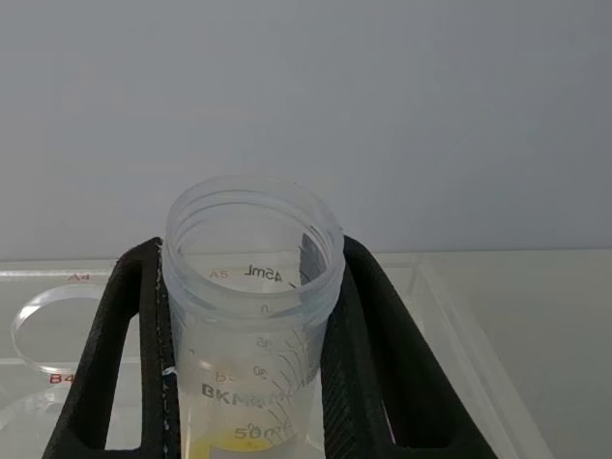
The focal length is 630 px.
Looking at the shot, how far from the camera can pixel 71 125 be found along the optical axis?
24.3cm

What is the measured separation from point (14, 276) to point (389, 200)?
0.550 ft

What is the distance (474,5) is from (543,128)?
0.214 ft

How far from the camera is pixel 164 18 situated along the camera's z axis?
22.8 cm

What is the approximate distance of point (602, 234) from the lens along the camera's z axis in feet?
1.075

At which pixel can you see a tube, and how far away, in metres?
(251, 314), 0.101 metres

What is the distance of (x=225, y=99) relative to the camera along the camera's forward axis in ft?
0.821

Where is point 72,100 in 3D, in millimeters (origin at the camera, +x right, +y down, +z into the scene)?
(-91, -50, 237)

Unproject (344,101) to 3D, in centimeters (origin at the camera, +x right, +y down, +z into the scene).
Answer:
(1.4, -5.0, 26.2)

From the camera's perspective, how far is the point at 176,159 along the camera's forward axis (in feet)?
0.854

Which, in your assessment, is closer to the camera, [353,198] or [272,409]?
[272,409]

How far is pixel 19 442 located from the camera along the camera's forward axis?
18.2 centimetres

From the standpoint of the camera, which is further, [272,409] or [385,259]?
[385,259]

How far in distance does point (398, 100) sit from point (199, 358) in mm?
183

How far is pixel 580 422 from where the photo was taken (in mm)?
234

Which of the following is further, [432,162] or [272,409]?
[432,162]

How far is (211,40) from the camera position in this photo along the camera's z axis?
0.774 ft

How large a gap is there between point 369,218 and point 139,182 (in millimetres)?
105
